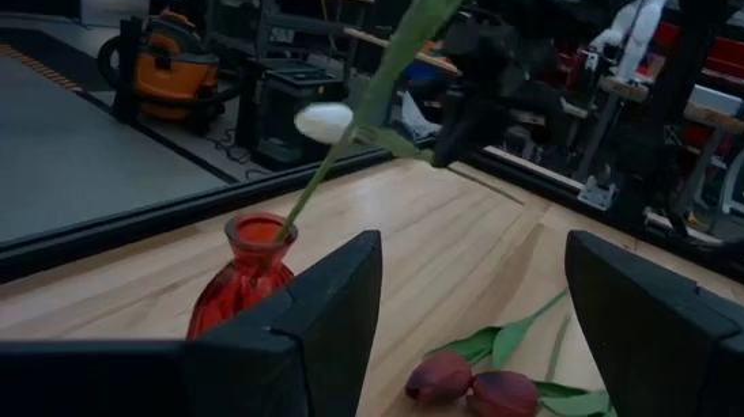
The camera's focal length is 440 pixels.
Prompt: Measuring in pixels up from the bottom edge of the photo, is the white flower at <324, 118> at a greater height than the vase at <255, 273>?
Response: Yes

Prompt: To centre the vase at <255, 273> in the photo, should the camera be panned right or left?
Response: Left

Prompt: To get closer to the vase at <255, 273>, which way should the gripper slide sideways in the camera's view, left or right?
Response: Left

